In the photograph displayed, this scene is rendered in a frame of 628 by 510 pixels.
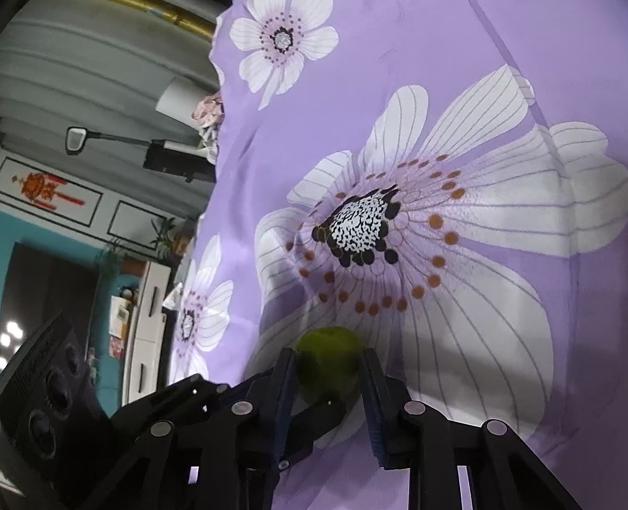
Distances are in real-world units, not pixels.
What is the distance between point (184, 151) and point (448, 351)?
1.292 m

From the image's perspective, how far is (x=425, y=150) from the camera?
0.410 feet

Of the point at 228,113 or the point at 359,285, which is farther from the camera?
the point at 228,113

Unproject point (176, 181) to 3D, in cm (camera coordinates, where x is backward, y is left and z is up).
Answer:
(-170.7, 95.3, 53.0)

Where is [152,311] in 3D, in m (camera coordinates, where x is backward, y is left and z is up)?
(-1.703, 1.158, -0.369)

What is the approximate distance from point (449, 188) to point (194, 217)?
2351 millimetres

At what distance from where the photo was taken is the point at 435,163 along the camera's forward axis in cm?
10.9

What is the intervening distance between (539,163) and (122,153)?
1.996 metres

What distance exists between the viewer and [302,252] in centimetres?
14.9

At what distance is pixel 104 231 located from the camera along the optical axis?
5.658 feet

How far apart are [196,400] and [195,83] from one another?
1152 mm

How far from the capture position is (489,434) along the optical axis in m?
0.053

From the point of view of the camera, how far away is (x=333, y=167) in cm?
19.3

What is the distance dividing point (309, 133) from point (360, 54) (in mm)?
115

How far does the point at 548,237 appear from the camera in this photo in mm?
65

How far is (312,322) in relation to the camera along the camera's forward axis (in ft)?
0.473

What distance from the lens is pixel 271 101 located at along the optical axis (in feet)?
1.257

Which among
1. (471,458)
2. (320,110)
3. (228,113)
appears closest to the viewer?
(471,458)

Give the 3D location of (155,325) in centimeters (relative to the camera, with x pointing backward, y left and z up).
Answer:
(-168.6, 113.6, -46.9)

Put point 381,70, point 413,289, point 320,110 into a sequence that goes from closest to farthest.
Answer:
point 413,289
point 381,70
point 320,110

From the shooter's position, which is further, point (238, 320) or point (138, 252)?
point (138, 252)

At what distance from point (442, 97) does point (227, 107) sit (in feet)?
1.609

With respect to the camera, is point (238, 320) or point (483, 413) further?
point (238, 320)
